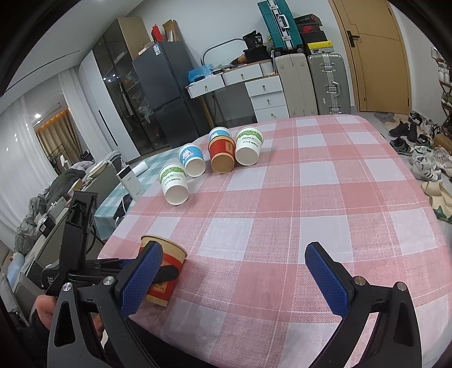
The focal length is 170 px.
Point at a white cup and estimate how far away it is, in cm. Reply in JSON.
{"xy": [173, 175], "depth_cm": 38.0}
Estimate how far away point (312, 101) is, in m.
1.545
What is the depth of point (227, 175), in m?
0.415
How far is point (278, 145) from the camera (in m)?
0.451
